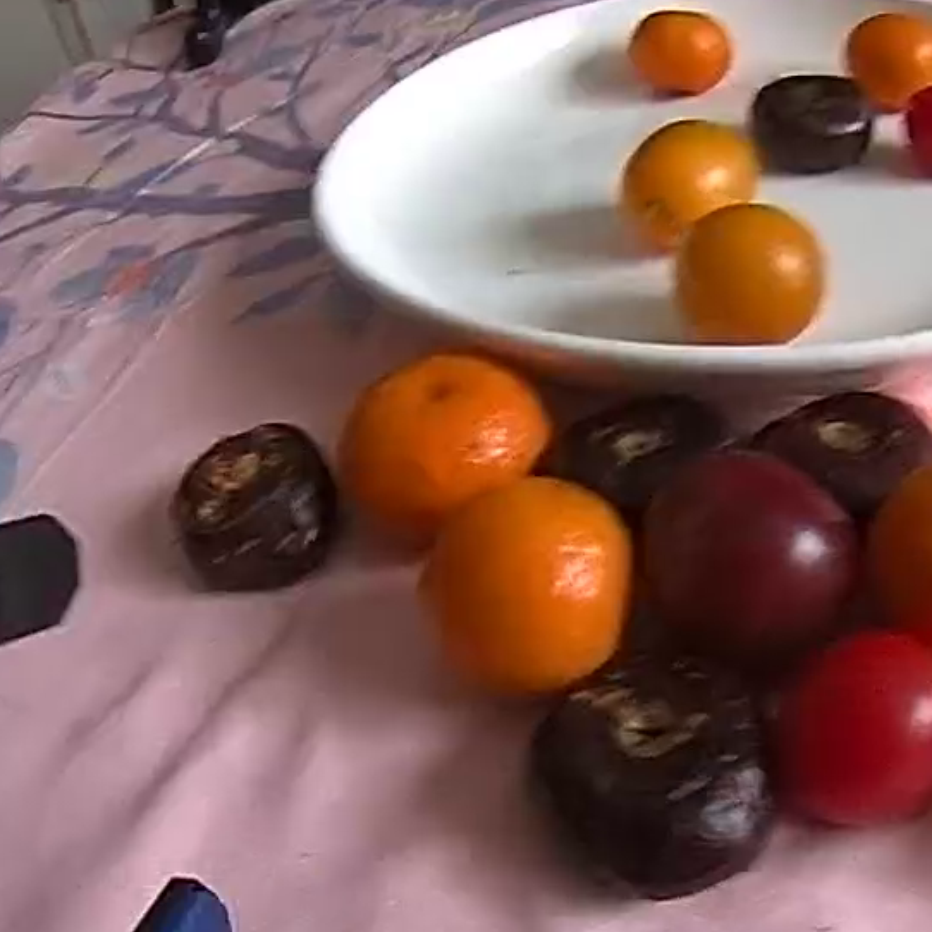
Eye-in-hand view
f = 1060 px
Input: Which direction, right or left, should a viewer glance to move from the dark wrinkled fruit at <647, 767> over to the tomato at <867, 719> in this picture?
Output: Right
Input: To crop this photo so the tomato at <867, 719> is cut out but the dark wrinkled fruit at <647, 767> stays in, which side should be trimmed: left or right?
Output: Right
